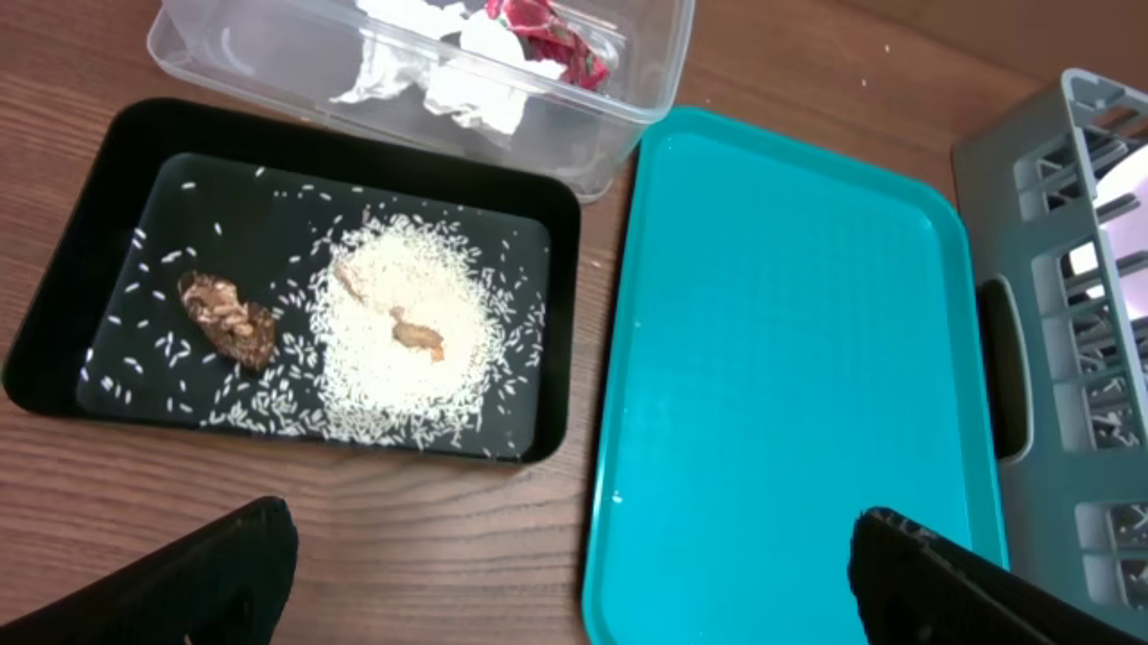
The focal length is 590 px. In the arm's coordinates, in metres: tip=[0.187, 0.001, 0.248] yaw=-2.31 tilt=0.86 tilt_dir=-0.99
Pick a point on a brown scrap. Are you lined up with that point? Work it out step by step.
Brown scrap: at (237, 323)
Going straight down, the gripper lands at: (446, 542)
Gap right in the picture ~ -0.122 m
Gap up in the picture ~ 0.108 m
Picture right, in the arm's axes = (cos(yaw), sin(yaw)) = (cos(-2.31), sin(-2.31)) = (-0.674, -0.739)
Picture up, in the arm's axes = (-sin(yaw), cos(yaw)) = (0.739, -0.674)
Move = gap right * picture right + gap up * picture up = -0.122 * (-0.674, -0.739) + 0.108 * (0.739, -0.674) = (0.162, 0.017) m
Target = tip + move = (0.187, 0.001) + (0.162, 0.017) = (0.349, 0.018) m
Distance to move = sqrt(0.162**2 + 0.017**2) = 0.163 m
Lined up (within 0.02 m)? 0.163 >= 0.02, so no
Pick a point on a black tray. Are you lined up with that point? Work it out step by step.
Black tray: at (182, 144)
Going straight down, the gripper lands at: (446, 542)
Gap right in the picture ~ -0.179 m
Gap up in the picture ~ 0.223 m
Picture right, in the arm's axes = (cos(yaw), sin(yaw)) = (cos(-2.31), sin(-2.31)) = (-0.674, -0.739)
Picture up, in the arm's axes = (-sin(yaw), cos(yaw)) = (0.739, -0.674)
Move = gap right * picture right + gap up * picture up = -0.179 * (-0.674, -0.739) + 0.223 * (0.739, -0.674) = (0.285, -0.018) m
Target = tip + move = (0.187, 0.001) + (0.285, -0.018) = (0.472, -0.017) m
Distance to move = sqrt(0.285**2 + (-0.018)**2) = 0.286 m
Lined up (within 0.02 m)? 0.286 >= 0.02, so no
